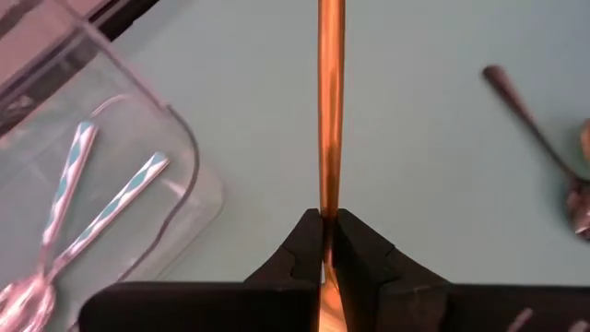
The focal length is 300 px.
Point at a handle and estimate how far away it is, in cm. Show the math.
Pixel: (157, 164)
Opposite edges: (51, 271), (164, 156)
Size in pixels = sqrt((164 - 51)^2 + (271 - 156)^2) = 161 px
True size ≈ 12.2 cm
Depth = focal length * true size / size in pixels = 300 * 12.2 / 161 = 22.7 cm
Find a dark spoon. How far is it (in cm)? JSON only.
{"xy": [494, 74], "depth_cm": 26.4}
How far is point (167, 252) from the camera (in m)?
0.236
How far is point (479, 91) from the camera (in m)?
0.264
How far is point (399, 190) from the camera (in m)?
0.247
